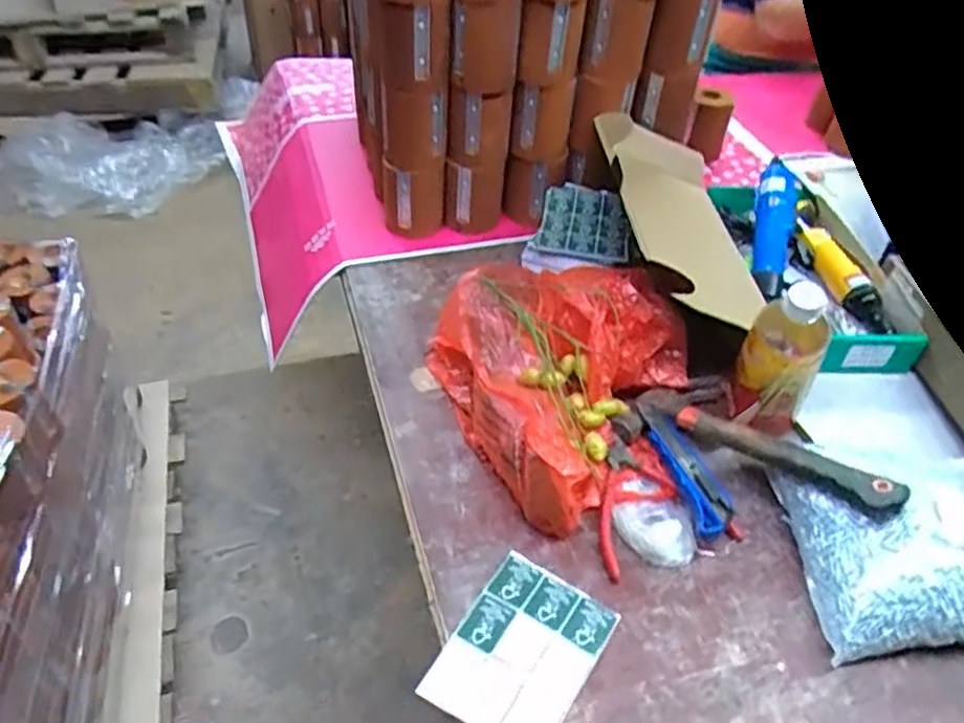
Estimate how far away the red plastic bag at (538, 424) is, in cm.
71.8
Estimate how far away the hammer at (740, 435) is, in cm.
65.2
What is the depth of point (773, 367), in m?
0.64
